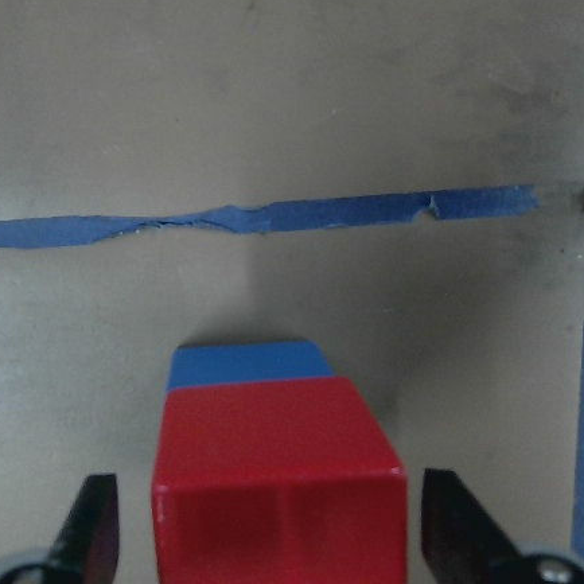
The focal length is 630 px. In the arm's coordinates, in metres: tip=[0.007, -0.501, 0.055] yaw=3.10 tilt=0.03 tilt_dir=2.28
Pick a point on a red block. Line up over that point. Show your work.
Red block: at (280, 486)
Going straight down, the gripper lands at: (268, 497)
Offset right in the image ≈ 0.000 m
Offset up in the image ≈ 0.020 m
Image right, in the arm's axes = (cos(yaw), sin(yaw)) = (cos(3.10), sin(3.10)) = (-0.999, 0.042)
Image up, in the arm's axes = (-sin(yaw), cos(yaw)) = (-0.042, -0.999)
Move = offset right × image right + offset up × image up = 0.000 × (-0.999, 0.042) + 0.020 × (-0.042, -0.999) = (-0.001, -0.020) m
Target = tip + move = (0.007, -0.501) + (-0.001, -0.020) = (0.006, -0.521) m
Distance to move = √((-0.001)² + (-0.020)²) = 0.02002 m
Lined up before the move (within 0.02 m)? 0.02002 ≥ 0.02, so no
